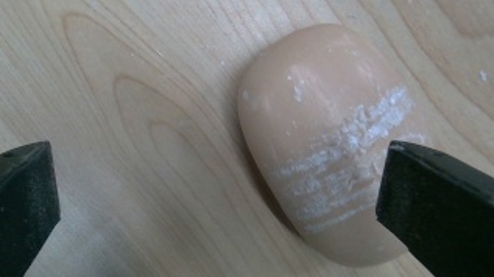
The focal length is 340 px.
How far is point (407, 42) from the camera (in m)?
0.129
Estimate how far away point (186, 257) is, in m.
0.142
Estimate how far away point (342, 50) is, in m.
0.115
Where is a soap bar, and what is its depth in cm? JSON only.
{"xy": [328, 143], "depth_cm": 11.2}
